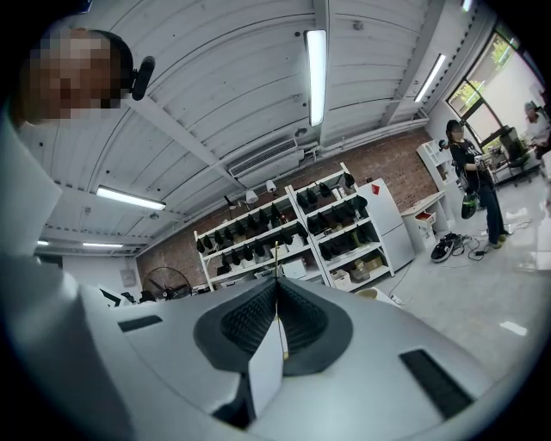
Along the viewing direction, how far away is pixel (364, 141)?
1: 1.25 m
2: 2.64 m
2
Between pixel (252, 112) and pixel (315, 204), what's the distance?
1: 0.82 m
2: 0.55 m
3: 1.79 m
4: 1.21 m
3
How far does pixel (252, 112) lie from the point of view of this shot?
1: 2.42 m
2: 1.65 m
2
